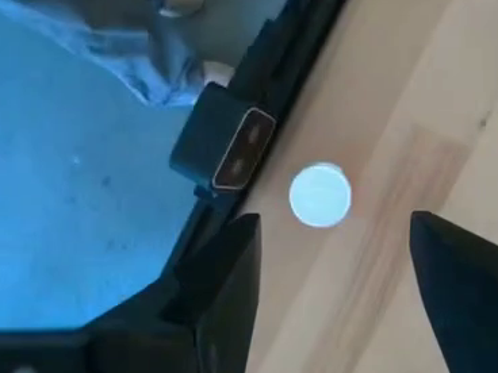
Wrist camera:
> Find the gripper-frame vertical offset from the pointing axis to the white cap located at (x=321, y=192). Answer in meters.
down: 0.026 meters
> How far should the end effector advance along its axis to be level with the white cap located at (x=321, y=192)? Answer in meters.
0.076 meters
